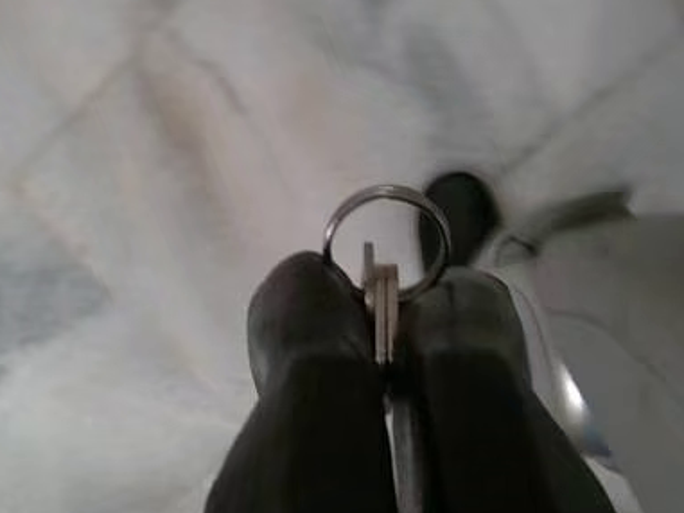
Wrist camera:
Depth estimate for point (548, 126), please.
24.2 inches from the camera.

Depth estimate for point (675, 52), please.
23.3 inches from the camera.

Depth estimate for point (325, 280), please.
3.6 inches from the camera.

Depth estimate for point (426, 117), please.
24.5 inches from the camera.

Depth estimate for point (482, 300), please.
3.3 inches from the camera.

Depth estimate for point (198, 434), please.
26.9 inches from the camera.

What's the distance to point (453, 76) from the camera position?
The depth is 24.2 inches.

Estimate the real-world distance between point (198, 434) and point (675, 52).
~21.1 inches

